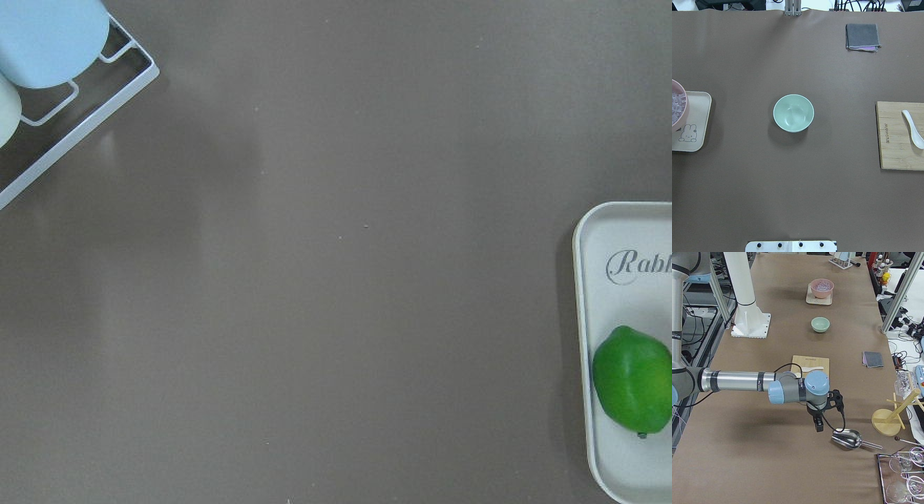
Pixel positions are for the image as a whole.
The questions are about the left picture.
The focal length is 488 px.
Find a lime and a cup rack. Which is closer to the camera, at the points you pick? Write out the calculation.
Lime: at (632, 380), depth: about 32.4 cm
Cup rack: at (63, 95), depth: about 38.4 cm
Compare the depths: 32.4 < 38.4
Closer: lime
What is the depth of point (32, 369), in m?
0.353
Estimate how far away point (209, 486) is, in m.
0.344
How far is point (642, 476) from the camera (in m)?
0.354
